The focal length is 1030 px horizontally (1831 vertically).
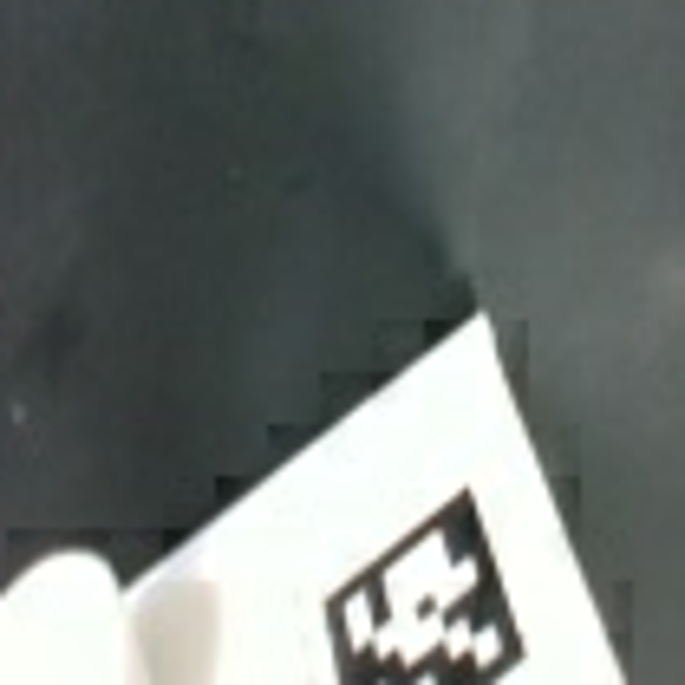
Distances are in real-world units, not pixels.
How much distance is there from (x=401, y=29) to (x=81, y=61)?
3.9cm

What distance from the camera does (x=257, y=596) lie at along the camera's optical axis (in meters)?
0.133

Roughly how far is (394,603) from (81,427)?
43 millimetres

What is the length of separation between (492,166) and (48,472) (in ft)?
0.205

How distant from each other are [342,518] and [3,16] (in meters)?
0.053

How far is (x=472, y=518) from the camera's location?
0.125 metres

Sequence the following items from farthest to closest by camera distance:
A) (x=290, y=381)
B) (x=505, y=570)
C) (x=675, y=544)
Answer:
1. (x=675, y=544)
2. (x=290, y=381)
3. (x=505, y=570)

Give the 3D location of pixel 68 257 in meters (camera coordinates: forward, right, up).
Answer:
(0.130, -0.033, 0.006)

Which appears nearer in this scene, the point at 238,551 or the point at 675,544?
the point at 238,551

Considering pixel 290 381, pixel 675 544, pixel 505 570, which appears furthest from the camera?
pixel 675 544

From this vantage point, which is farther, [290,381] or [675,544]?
[675,544]

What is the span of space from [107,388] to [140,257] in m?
0.011

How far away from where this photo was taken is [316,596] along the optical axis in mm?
129

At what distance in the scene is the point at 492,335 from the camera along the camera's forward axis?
0.478ft

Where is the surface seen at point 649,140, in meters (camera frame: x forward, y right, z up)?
(0.143, 0.043, 0.016)

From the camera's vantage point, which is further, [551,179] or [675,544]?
[675,544]

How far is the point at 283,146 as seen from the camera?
132mm

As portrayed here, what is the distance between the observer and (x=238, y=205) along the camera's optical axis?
0.436 ft

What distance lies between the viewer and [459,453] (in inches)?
5.15

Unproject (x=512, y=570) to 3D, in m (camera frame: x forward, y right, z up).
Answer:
(0.118, 0.020, -0.015)

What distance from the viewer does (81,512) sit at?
0.139m

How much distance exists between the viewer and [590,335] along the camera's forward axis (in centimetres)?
14.9
